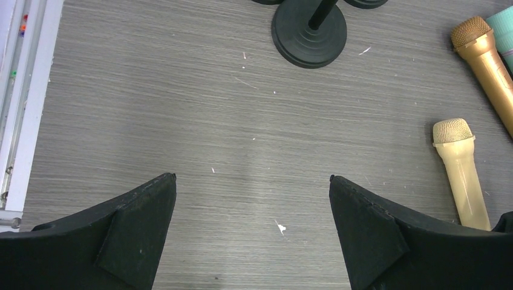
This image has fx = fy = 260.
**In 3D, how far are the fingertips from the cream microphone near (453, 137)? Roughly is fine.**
358 mm

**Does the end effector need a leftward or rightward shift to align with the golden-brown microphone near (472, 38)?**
right

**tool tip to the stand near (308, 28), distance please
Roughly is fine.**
295 mm

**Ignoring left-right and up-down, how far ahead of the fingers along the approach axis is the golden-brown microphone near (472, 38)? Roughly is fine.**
285 mm

